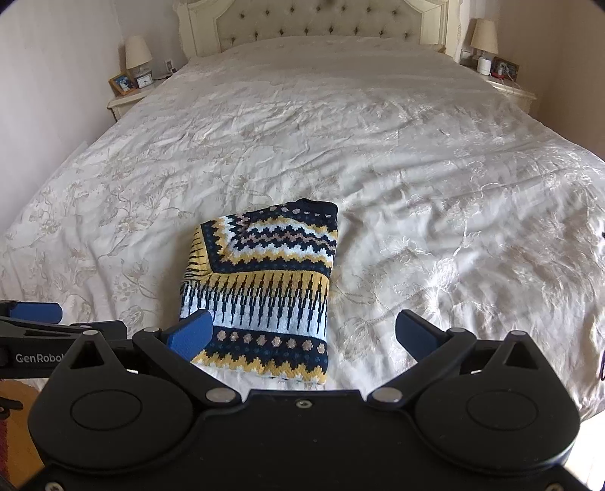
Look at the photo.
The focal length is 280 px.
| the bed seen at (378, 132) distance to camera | 629 millimeters |
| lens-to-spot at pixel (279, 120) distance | 703 millimeters |
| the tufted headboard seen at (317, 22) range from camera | 1241 millimeters |
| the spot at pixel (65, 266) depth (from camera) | 402 millimeters |
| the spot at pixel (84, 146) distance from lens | 1228 millimeters |
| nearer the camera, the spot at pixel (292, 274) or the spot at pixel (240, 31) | The spot at pixel (292, 274) |
